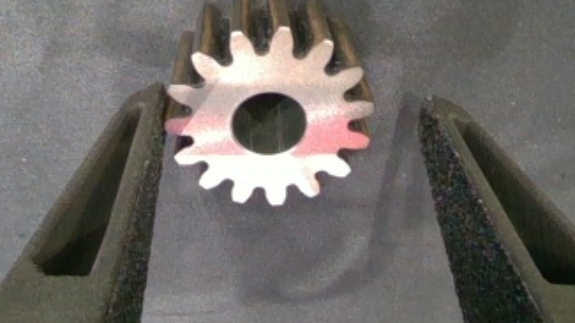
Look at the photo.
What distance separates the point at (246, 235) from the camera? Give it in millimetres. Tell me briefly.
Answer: The range from the camera to the point at (246, 235) is 168 mm.
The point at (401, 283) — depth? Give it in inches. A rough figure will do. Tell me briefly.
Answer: The point at (401, 283) sits 7 in from the camera.
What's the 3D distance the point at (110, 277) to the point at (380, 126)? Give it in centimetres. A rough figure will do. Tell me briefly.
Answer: A string stretched from the point at (110, 277) to the point at (380, 126) would measure 9 cm.
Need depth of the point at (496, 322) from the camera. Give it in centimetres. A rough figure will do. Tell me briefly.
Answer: Along the camera's viewing axis, the point at (496, 322) is 9 cm out.
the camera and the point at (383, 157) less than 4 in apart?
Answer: no
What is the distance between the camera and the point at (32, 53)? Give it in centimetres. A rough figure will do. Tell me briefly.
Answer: Along the camera's viewing axis, the point at (32, 53) is 13 cm out.
